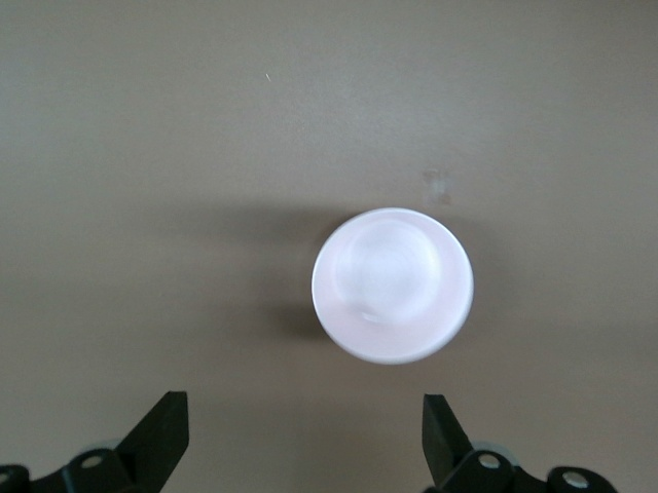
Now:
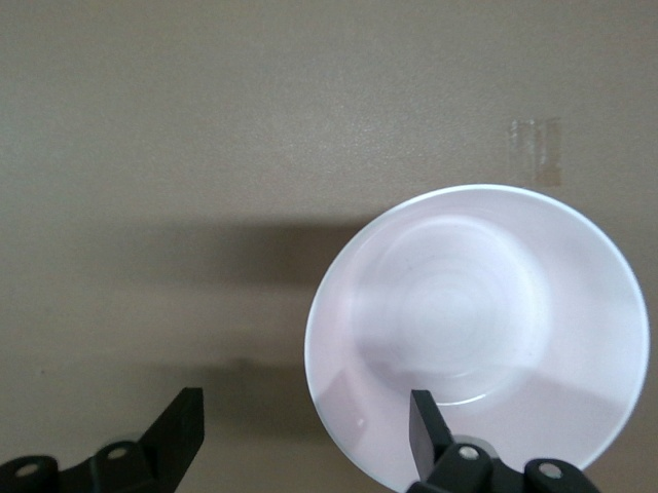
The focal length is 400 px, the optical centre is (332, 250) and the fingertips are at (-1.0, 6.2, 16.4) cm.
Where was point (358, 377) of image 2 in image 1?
[338, 302]
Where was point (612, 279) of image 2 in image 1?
[460, 260]
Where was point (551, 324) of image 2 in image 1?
[440, 278]
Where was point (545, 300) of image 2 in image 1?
[437, 265]
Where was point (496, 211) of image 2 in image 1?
[412, 220]
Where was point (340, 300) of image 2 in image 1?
[331, 261]
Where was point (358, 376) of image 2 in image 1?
[338, 301]
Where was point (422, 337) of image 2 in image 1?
[373, 283]
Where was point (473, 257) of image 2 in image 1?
[402, 241]
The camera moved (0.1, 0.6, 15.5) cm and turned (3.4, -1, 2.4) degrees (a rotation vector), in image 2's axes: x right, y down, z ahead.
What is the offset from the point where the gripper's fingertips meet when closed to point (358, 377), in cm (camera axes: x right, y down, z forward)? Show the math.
Match in image 1: (338, 302)
Lens distortion: small
Without the rotation = (338, 302) rotated by (-3.4, 1, -2.4) degrees = (348, 326)
Disparity in y = 326 − 377 = -51 px
Pixels from centre = 326 − 250 = 76 px
Depth = (focal length × move down − pixels from centre × move ahead) / disparity = (400 × 0.6 − 76 × 15.5) / (-51) = (240 − 1178) / (-51) = -938 / (-51) = 18.4 cm
Right of the camera = (x − centre x) × depth / focal length = (358 − 332) × 18.4 / 400 = 1.2 cm
Down from the camera = (y − centre y) × depth / focal length = (377 − 250) × 18.4 / 400 = 5.8 cm
From the fingertips = (right, down, depth) − fingertips = (1.2, 5.8, 18.4) − (-1.0, 6.2, 16.4) = (2.2, -0.4, 2.0) cm
Between the fingers? no
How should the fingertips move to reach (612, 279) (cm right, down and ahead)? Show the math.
Match in image 1: (460, 260)
Lens distortion: small
Without the rotation = (460, 260) rotated by (-3.4, 1, -2.4) degrees = (469, 278)
Disparity in x = 469 − 612 = -143 px
Pixels from centre = 469 − 332 = 137 px
Depth = (focal length × move right − pixels from centre × move ahead) / disparity = (400 × 0.1 − 137 × 15.5) / (-143) = (40 − 2123.5) / (-143) = -2083.5 / (-143) = 14.6 cm
Right of the camera ≈ 10.4 cm
Down from the camera ≈ 1.1 cm
From the fingertips = (right, down, depth) − fingertips = (10.4, 1.1, 14.6) − (-1.0, 6.2, 16.4) = (11.4, -5.1, -1.8) cm
Between the fingers? no
